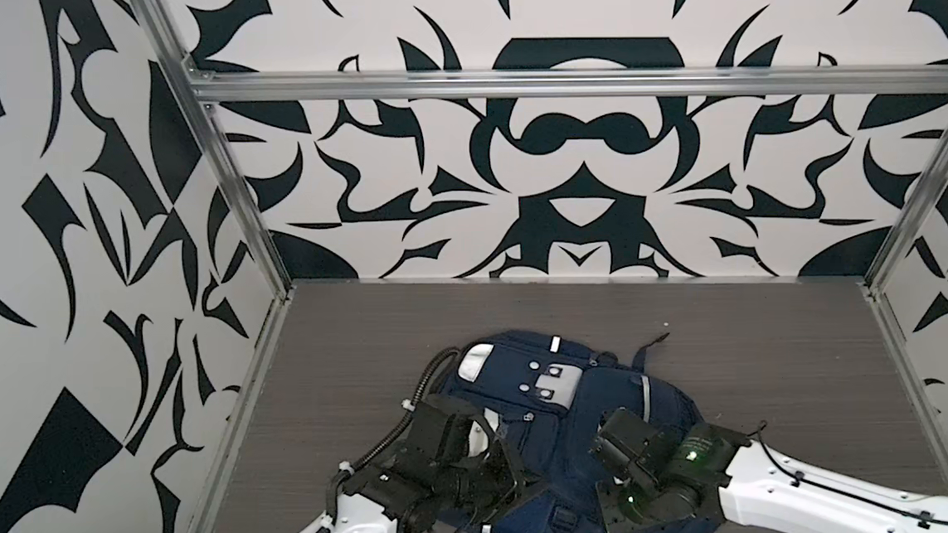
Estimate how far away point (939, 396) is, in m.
1.103
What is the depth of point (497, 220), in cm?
118.3
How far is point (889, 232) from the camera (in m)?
1.206
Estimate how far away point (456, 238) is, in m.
1.214
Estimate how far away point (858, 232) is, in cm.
120.2
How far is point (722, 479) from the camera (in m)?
0.554
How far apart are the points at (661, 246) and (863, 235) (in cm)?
38.6
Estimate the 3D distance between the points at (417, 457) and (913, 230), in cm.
101.4
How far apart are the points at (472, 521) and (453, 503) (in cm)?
7.8
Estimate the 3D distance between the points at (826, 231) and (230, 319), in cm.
111.4
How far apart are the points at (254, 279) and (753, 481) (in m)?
1.066
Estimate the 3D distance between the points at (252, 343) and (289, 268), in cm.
17.2
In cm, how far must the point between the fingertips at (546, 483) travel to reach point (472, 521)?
11.1
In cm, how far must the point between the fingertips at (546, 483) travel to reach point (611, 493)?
11.5
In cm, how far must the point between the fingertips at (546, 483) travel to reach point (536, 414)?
12.5
